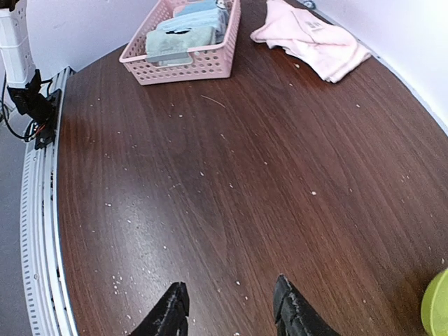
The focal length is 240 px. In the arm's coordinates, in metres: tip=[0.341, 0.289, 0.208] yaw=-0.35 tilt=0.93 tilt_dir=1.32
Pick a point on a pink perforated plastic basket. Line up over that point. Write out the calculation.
Pink perforated plastic basket: at (212, 59)
Where the gripper would land: (253, 289)
Error right in the picture: about -0.043 m
Error up in the picture: about 0.347 m
Picture right, in the arm's axes = (cos(yaw), sin(yaw)) = (cos(-0.35), sin(-0.35)) = (0.939, -0.343)
Picture up, in the arm's axes = (-sin(yaw), cos(yaw)) = (0.343, 0.939)
Move = error right * picture right + error up * picture up = -0.043 * (0.939, -0.343) + 0.347 * (0.343, 0.939) = (0.079, 0.341) m
Target = tip + move = (0.341, 0.289) + (0.079, 0.341) = (0.420, 0.630) m
Length of the move = sqrt(0.079^2 + 0.341^2) = 0.350 m
Lined up to begin with (within 0.02 m)? 0.350 >= 0.02, so no
